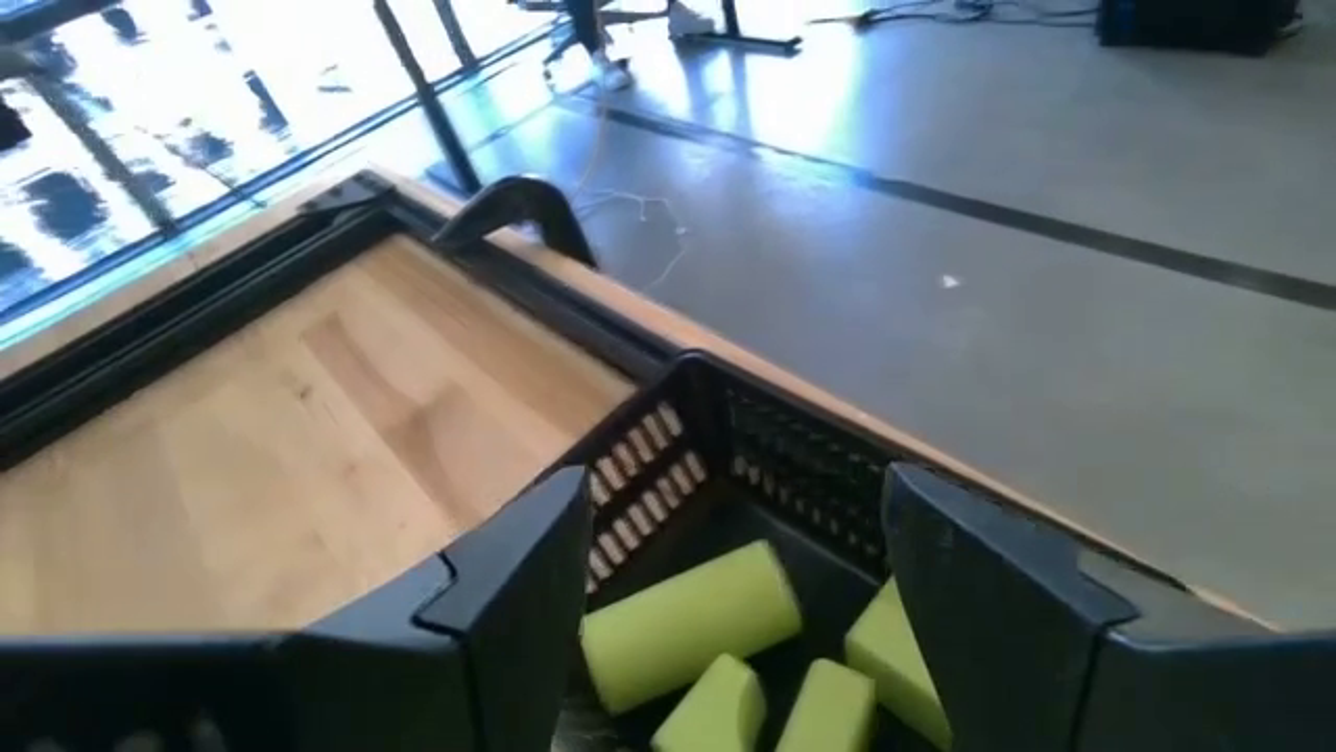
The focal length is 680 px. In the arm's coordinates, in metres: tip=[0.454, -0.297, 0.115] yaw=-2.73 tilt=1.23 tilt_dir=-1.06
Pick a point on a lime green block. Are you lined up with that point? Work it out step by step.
Lime green block: pixel (831, 717)
Spot straight below the gripper: (817, 713)
Offset right in the picture ~ 0.003 m
Offset up in the picture ~ -0.001 m
Picture right, in the arm's axes = (cos(yaw), sin(yaw)) = (cos(-2.73), sin(-2.73)) = (-0.916, -0.400)
Picture up, in the arm's axes = (-sin(yaw), cos(yaw)) = (0.400, -0.916)
Move = offset right * picture right + offset up * picture up = 0.003 * (-0.916, -0.400) + (-0.001) * (0.400, -0.916) = (-0.003, 0.000) m
New position = tip + move = (0.454, -0.297) + (-0.003, 0.000) = (0.451, -0.297) m
Distance to move = sqrt((-0.003)**2 + 0.000**2) = 0.003 m
Lined up (within 0.02 m)? 0.003 < 0.02, so yes
